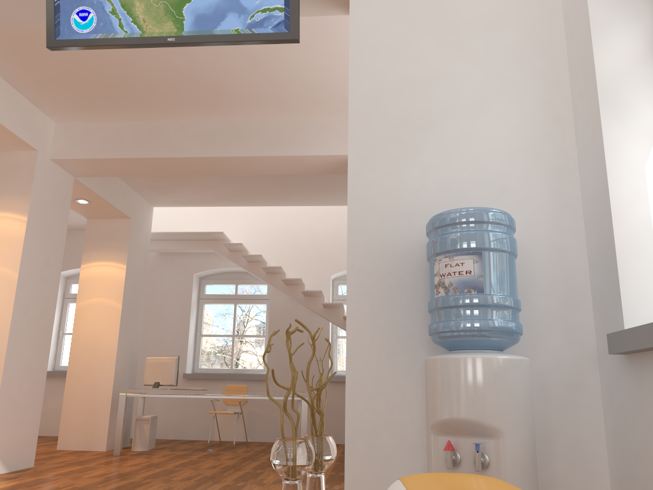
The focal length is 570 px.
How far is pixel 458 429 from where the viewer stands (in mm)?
2107

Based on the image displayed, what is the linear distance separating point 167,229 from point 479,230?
26.7ft

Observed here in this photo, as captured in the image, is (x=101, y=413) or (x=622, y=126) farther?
(x=101, y=413)

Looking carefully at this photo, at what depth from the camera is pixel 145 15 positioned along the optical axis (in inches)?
120

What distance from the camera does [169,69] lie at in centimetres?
483

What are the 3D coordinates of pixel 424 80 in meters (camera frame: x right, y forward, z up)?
(0.51, 2.93, 0.85)

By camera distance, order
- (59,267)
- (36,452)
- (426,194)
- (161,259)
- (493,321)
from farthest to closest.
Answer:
(161,259)
(36,452)
(59,267)
(426,194)
(493,321)

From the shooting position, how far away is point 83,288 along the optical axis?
750 centimetres

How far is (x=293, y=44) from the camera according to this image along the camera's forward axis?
14.6ft

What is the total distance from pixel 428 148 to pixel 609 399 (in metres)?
1.40

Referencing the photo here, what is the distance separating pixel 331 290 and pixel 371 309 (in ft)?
22.0

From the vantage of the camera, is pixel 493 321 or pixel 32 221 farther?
pixel 32 221

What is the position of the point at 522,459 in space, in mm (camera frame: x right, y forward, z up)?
(709, 2045, -776)

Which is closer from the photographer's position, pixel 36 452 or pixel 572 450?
pixel 572 450

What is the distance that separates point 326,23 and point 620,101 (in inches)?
92.8

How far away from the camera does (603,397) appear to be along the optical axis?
2.45 m

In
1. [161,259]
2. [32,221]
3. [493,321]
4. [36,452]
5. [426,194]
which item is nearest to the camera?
[493,321]

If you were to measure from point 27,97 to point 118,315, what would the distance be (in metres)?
3.08

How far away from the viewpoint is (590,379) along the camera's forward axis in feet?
8.18

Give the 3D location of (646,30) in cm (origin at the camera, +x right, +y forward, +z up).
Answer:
(145, 257, 97)

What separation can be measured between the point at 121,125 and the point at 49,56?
118 cm

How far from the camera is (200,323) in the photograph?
31.3 feet

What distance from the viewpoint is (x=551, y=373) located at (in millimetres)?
2513
